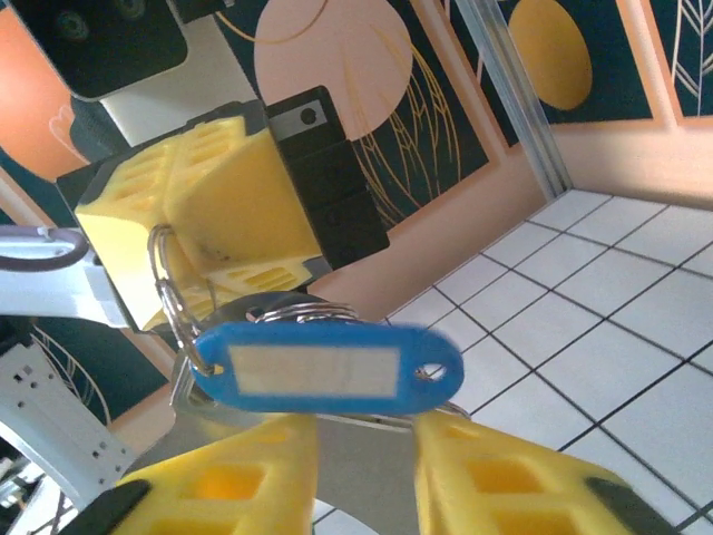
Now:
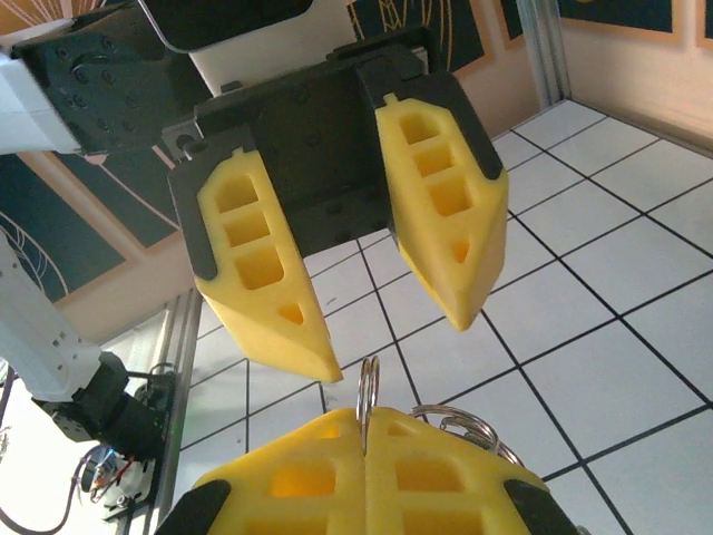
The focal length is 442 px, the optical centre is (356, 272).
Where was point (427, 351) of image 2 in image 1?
[494, 425]
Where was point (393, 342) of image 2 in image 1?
hidden
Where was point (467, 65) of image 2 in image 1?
[474, 172]
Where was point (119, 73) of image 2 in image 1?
hidden
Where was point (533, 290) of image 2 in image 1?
[588, 350]
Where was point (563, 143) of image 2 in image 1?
[578, 223]
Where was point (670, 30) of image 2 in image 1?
[650, 117]
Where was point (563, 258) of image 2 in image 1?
[609, 317]
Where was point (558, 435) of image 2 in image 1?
[662, 486]
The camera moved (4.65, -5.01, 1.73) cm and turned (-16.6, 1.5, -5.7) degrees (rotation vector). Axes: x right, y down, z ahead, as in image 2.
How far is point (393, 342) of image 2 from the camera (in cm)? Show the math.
In image 1: hidden, so can't triangulate
Depth by eye ≈ 50.5 cm
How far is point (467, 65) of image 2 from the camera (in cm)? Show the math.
In image 1: (474, 172)
Lens distortion: small
With the camera's turn undone = (474, 172) rotated by (16.6, -1.5, 5.7) degrees = (491, 39)
Parallax in y = 39 - 65 = -26 px
Pixels from centre = 39 - 272 = -233 px
Depth = (focal length * move down - pixels from centre * move ahead) / parallax = (442 * (-5.01) - (-233) * 1.73) / (-26) = (-2214.42 - (-403.09)) / (-26) = -1811.33 / (-26) = 69.7 cm
